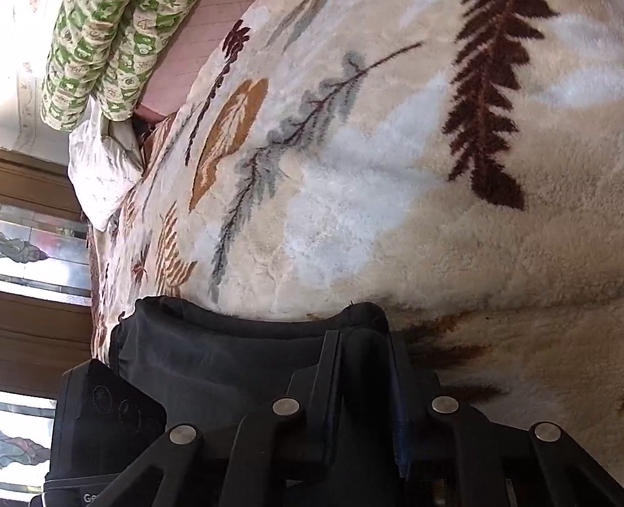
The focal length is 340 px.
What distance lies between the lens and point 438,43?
0.143m

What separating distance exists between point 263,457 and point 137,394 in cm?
17.8

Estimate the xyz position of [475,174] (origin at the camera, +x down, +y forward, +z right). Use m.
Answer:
(-0.032, 0.120, 0.064)

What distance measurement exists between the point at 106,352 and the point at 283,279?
0.729 metres

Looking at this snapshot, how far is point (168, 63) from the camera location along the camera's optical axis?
485 millimetres

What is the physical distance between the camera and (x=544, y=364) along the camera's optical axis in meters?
0.087

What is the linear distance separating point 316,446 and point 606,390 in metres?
0.089

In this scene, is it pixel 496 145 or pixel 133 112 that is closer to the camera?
pixel 496 145

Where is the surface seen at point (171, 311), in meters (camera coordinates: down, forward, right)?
(0.057, 0.315, -0.142)

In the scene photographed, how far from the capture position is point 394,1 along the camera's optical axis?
17.3 centimetres

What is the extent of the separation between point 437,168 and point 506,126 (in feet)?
0.117

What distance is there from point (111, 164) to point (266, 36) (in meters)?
0.500

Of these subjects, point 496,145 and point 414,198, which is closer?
point 496,145

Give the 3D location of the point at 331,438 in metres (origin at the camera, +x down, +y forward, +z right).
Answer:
(0.044, 0.072, 0.003)

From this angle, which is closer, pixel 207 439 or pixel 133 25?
pixel 207 439

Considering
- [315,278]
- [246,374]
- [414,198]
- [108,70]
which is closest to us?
[414,198]

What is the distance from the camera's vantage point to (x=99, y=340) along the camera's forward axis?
32.29 inches

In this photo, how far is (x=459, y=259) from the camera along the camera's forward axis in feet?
0.391

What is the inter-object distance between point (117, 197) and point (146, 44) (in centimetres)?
41.7

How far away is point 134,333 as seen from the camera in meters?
0.402

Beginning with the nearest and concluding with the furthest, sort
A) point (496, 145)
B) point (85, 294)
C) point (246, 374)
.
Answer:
point (496, 145) < point (246, 374) < point (85, 294)

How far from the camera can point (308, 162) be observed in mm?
199

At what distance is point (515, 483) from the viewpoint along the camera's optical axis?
5.6 centimetres
